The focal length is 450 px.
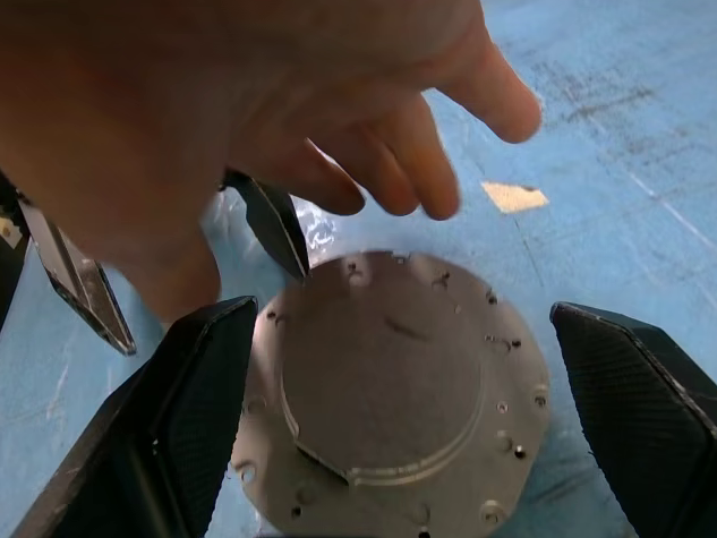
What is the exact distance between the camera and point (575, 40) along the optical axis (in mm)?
316

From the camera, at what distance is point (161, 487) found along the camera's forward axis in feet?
0.199

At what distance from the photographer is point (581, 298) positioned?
181 millimetres

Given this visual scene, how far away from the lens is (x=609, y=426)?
0.261ft

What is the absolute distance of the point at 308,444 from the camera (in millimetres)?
127

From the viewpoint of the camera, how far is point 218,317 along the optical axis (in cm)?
8.2

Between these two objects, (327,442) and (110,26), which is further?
(327,442)

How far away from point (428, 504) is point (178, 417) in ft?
0.261

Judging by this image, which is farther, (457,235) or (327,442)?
(457,235)

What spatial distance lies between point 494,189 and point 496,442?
0.474 feet

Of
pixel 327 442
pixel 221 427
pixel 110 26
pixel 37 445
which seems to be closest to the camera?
pixel 110 26

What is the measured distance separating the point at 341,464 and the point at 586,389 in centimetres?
6.7

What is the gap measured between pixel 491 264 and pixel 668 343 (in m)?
0.126

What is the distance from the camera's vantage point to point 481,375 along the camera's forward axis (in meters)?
0.138

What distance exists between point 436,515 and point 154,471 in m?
0.081

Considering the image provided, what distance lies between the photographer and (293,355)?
147mm

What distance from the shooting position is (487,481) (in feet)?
0.389

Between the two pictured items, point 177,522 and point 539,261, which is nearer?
point 177,522

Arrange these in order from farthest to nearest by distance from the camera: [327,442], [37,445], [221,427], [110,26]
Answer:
[37,445]
[327,442]
[221,427]
[110,26]

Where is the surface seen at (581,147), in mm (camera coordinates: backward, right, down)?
(-243, 121, -66)

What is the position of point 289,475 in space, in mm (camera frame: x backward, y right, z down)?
(-124, -19, 58)

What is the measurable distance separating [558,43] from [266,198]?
10.22 inches

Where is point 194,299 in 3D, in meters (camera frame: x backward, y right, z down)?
(-0.108, -0.040, 0.008)
